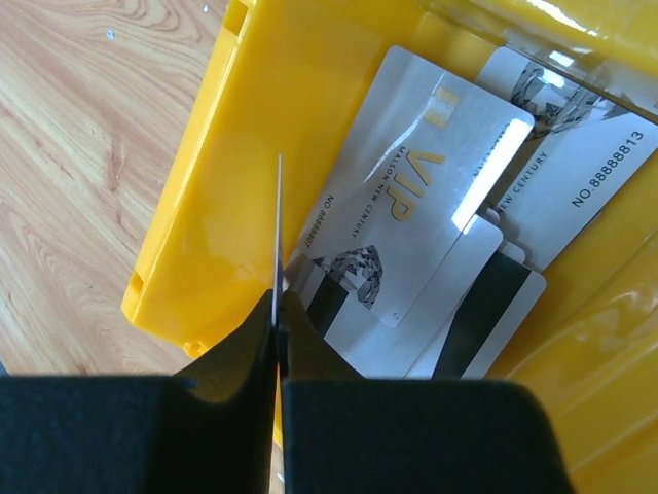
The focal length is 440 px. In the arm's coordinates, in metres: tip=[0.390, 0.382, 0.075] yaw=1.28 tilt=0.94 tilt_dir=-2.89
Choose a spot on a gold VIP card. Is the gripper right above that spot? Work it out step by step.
Gold VIP card: pixel (436, 136)
Going straight down, the gripper lands at: (331, 287)
Error right in the picture ≈ 0.041 m
Error up in the picture ≈ 0.055 m
Picture right, in the arm's axes = (cos(yaw), sin(yaw)) = (cos(1.28), sin(1.28)) = (0.287, 0.958)
Picture up, in the arm's axes = (-sin(yaw), cos(yaw)) = (-0.958, 0.287)
Move = error right * picture right + error up * picture up = 0.041 * (0.287, 0.958) + 0.055 * (-0.958, 0.287) = (-0.041, 0.055) m
Goal = tip + move = (0.390, 0.382) + (-0.041, 0.055) = (0.349, 0.437) m
Length of the move = sqrt((-0.041)^2 + 0.055^2) = 0.069 m
Lined up (within 0.02 m)? 0.069 >= 0.02, so no
